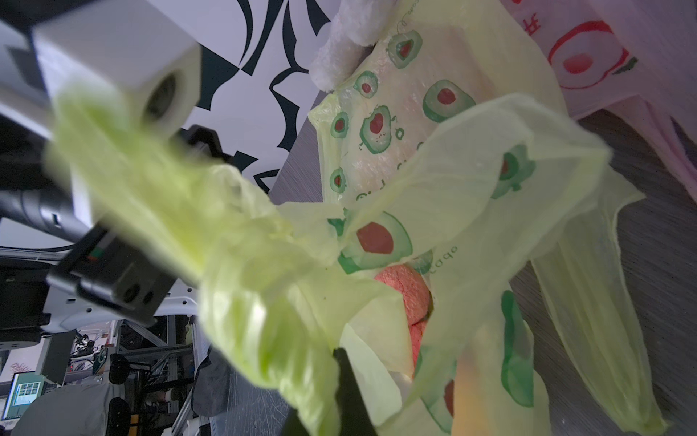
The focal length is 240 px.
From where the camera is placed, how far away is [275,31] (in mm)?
525

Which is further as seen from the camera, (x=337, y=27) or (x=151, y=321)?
(x=337, y=27)

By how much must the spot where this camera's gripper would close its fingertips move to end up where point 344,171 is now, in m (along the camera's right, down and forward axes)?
(0.014, -0.125, 0.300)

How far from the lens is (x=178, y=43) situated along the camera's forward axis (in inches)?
2.76

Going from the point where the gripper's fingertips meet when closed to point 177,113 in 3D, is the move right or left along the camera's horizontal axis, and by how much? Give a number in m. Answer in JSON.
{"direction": "left", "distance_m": 0.053}

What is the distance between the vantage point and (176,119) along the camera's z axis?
0.269ft

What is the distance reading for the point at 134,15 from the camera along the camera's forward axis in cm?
6.5

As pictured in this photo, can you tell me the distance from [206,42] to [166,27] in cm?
53.6

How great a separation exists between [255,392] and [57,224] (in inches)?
21.00

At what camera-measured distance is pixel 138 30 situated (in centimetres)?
6.4

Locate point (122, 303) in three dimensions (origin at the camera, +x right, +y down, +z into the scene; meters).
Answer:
(-0.095, 0.035, 0.109)

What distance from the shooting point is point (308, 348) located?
6.7 centimetres

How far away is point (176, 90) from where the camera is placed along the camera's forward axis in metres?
0.075

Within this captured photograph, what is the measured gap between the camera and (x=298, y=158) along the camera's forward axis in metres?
0.592

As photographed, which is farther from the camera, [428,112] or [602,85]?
[428,112]

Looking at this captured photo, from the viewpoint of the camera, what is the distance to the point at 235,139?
0.611 metres

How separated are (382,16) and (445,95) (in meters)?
0.137

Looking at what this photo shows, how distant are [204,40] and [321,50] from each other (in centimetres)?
25.6

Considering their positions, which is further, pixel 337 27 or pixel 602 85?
pixel 337 27

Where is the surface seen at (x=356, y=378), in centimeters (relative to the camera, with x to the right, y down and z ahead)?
(0.6, 4.4, 7.4)

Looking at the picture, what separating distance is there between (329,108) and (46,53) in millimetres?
422

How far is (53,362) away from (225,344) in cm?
96.5

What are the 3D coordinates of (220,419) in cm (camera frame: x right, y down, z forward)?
(-30.0, 48.7, 64.0)

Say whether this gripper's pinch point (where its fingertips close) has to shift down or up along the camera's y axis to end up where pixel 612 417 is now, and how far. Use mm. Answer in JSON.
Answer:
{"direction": "down", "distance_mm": 86}

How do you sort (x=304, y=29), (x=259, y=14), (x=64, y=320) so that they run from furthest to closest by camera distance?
1. (x=304, y=29)
2. (x=259, y=14)
3. (x=64, y=320)

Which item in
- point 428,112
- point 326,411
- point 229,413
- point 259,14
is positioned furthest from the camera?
point 229,413

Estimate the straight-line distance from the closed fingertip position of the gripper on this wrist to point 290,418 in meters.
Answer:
0.035
